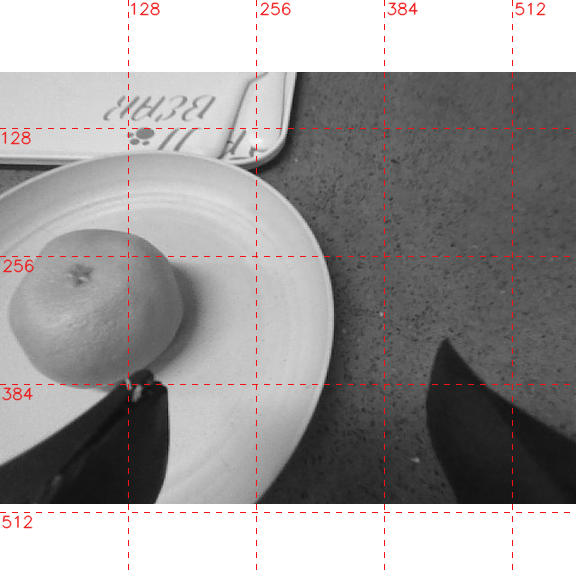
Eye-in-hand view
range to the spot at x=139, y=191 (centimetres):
27.7
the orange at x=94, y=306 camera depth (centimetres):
18.0
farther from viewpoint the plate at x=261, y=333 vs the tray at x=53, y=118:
tray
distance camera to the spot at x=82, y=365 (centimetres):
18.0
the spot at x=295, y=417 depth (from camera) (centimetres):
18.8
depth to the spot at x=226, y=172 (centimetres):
25.9
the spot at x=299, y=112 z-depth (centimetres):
32.9
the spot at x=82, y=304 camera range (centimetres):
17.9
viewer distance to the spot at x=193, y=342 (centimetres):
23.4
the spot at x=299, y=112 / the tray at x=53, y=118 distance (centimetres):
18.7
